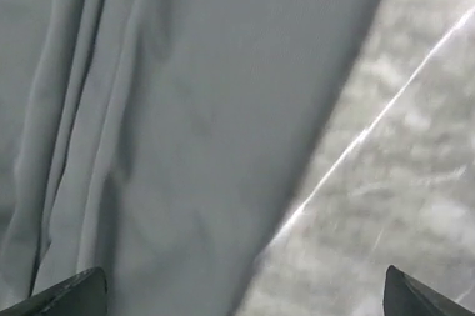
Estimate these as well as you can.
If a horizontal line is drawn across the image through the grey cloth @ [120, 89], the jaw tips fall below it.
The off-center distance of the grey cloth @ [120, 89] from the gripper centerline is 6.0 cm to the left.
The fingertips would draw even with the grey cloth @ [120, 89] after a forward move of 11.0 cm.
